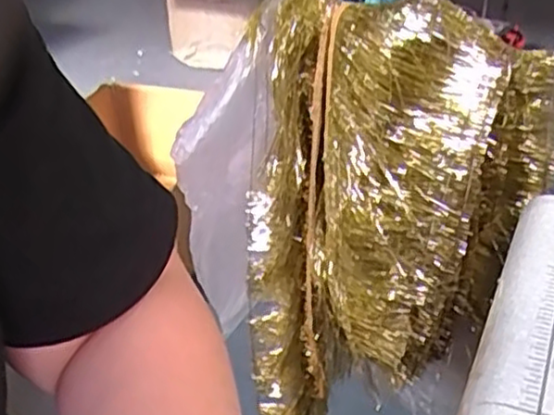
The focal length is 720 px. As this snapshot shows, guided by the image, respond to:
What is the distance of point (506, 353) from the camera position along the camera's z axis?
0.444 meters

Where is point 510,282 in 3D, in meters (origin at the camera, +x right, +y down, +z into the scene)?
(0.166, 0.054, 0.507)

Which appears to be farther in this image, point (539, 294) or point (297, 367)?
point (297, 367)

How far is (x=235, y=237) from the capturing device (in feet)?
2.848

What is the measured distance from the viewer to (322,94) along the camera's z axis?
71.7 centimetres

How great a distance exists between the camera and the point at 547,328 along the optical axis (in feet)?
1.491

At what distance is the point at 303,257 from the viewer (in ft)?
2.704

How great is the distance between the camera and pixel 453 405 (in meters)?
0.813

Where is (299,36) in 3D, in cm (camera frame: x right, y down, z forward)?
(2.2, -16.9, 71.3)

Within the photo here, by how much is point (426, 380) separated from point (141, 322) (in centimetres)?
56.1

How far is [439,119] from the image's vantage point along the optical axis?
1.986ft

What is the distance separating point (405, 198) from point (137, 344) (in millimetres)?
359

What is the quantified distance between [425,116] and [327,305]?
0.887ft

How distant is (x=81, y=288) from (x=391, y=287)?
0.428 m

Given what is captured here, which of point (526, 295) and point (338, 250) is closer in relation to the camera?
point (526, 295)

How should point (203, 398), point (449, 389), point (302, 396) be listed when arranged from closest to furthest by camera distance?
point (203, 398) → point (449, 389) → point (302, 396)

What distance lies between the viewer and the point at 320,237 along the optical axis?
2.615 feet

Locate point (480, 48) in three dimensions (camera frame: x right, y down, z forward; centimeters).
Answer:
(16.3, -12.7, 57.6)

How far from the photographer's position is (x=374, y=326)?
28.77 inches

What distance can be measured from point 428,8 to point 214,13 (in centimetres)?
213.3

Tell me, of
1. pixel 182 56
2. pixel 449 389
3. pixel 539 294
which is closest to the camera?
pixel 539 294

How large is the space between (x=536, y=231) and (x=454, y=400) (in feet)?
1.052

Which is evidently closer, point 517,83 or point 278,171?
point 517,83
